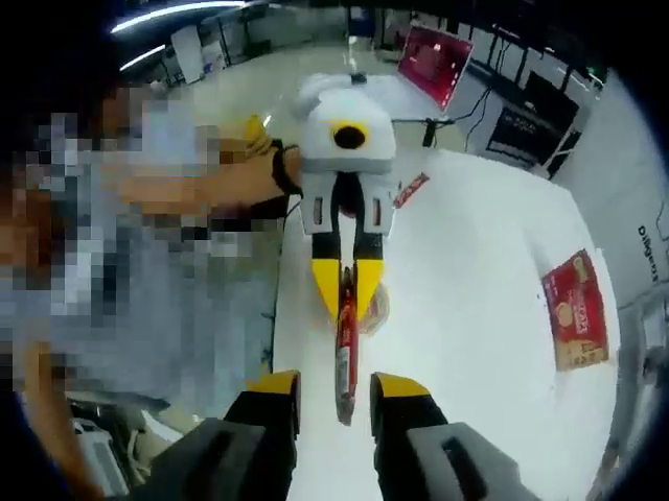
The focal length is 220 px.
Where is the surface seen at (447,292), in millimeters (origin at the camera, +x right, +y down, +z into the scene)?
(211, 41, 380)

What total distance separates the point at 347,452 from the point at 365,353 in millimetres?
181

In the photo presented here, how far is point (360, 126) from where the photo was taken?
0.128 meters

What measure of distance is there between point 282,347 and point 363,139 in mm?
330

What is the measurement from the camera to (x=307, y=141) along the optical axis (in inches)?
5.61

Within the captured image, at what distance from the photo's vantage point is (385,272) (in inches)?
15.78

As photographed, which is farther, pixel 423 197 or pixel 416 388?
pixel 423 197

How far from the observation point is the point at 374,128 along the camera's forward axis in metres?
0.129

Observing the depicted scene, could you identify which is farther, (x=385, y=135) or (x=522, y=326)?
(x=522, y=326)

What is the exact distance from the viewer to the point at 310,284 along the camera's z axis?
0.398 m

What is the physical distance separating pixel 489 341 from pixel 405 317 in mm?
187

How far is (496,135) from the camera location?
4.505ft

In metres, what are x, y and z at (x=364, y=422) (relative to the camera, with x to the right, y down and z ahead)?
(0.045, 0.246, 0.296)

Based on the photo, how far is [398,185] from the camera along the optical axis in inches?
19.11

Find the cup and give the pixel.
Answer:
[374, 309]

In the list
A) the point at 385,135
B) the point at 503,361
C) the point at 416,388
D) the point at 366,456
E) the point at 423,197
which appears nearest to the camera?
the point at 416,388

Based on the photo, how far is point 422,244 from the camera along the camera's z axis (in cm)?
42.2

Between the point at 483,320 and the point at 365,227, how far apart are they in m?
0.344
